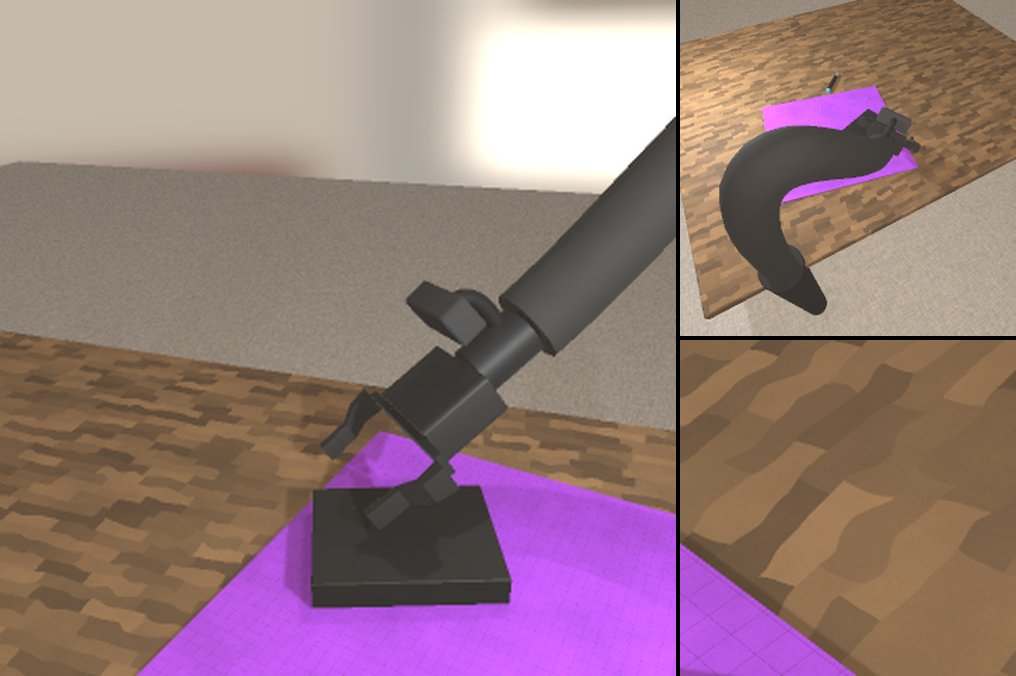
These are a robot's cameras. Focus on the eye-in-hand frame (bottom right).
What's the depth of pixel (918, 612) in this frame? Roughly is fine.
198 millimetres
In this picture, how far from the camera is pixel (962, 582)? Roughly is fine.
203 millimetres
Does pixel (906, 662) lie beyond 100 millimetres of the camera? Yes or no?
yes
How far away from the viewer does pixel (1008, 524) sit? Roughly is fine.
216 millimetres
Kindly provide the distance between pixel (906, 662) and pixel (918, 612). Roughly is fine.
14 millimetres
